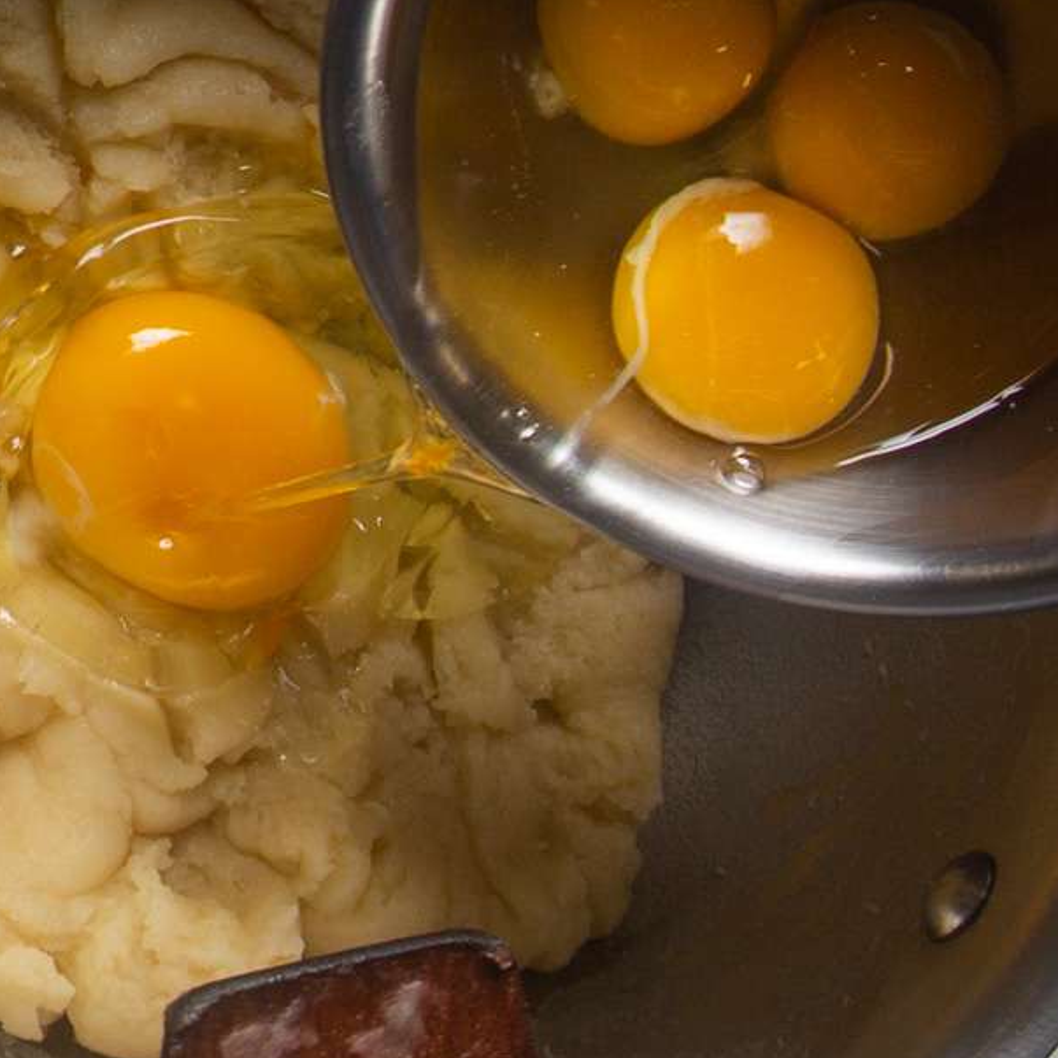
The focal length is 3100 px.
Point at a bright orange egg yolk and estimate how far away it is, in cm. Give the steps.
Pixel: (190, 448)
Edges: (79, 320), (302, 583)
Size in the image = √((302 - 79)² + (583 - 320)²) = 345 px
Physical size ≈ 4.4 cm
Distance = focal length · physical size / size in the image = 3100 · 4.4 / 345 = 39.5 cm
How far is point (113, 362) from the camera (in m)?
0.39
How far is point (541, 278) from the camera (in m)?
0.38
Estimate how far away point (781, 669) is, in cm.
41.9
